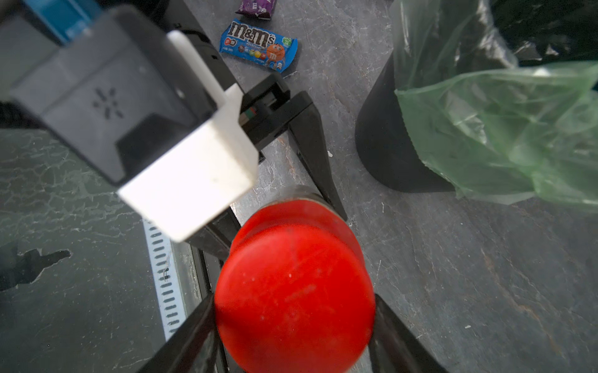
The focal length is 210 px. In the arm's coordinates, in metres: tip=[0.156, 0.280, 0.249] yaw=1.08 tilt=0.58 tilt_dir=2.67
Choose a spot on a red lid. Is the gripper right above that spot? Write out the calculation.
Red lid: at (296, 306)
Going straight down, the gripper lands at: (294, 304)
Offset right in the picture ≈ 0.000 m
Offset up in the picture ≈ 0.007 m
Picture right, in the arm's axes = (cos(yaw), sin(yaw)) = (cos(1.08), sin(1.08)) = (0.471, 0.882)
Picture up, in the arm's axes = (-sin(yaw), cos(yaw)) = (-0.882, 0.471)
Move = offset right × picture right + offset up × picture up = 0.000 × (0.471, 0.882) + 0.007 × (-0.882, 0.471) = (-0.006, 0.003) m
Target = tip + move = (0.156, 0.280) + (-0.006, 0.003) = (0.150, 0.283) m
Length of the move = √((-0.006)² + 0.003²) = 0.007 m
Lined up (within 0.02 m)? 0.007 < 0.02, so yes
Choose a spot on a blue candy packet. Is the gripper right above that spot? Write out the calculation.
Blue candy packet: at (248, 42)
Going straight down, the gripper lands at: (294, 304)
Offset right in the picture ≈ -0.083 m
Offset up in the picture ≈ 0.302 m
Picture right, in the arm's axes = (cos(yaw), sin(yaw)) = (cos(1.08), sin(1.08)) = (0.471, 0.882)
Picture up, in the arm's axes = (-sin(yaw), cos(yaw)) = (-0.882, 0.471)
Move = offset right × picture right + offset up × picture up = -0.083 × (0.471, 0.882) + 0.302 × (-0.882, 0.471) = (-0.305, 0.069) m
Target = tip + move = (0.156, 0.280) + (-0.305, 0.069) = (-0.149, 0.349) m
Length of the move = √((-0.305)² + 0.069²) = 0.313 m
Lined up (within 0.02 m)? 0.313 ≥ 0.02, so no
